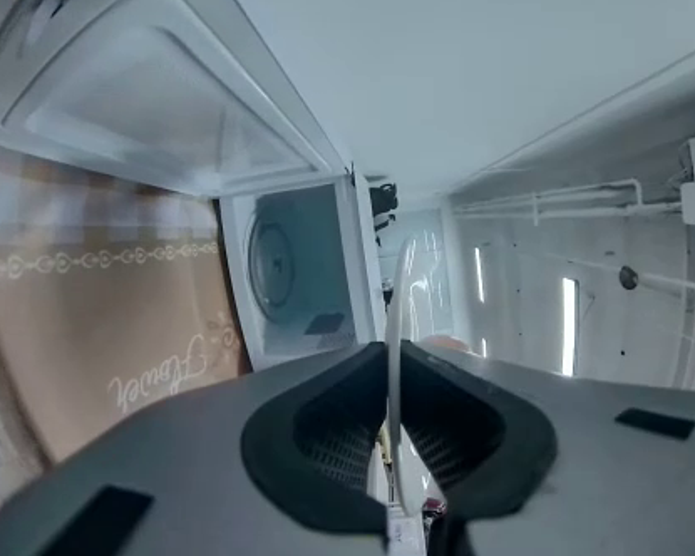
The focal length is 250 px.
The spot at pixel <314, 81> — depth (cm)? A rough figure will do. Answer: roughly 57 cm
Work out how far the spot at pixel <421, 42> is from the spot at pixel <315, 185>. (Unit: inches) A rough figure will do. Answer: roughly 18 in
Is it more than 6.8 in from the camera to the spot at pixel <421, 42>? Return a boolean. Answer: true
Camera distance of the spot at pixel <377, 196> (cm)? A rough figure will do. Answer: roughly 227 cm
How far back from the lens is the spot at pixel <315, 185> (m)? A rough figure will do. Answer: roughly 0.37 m
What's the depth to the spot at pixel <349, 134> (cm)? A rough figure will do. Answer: roughly 103 cm
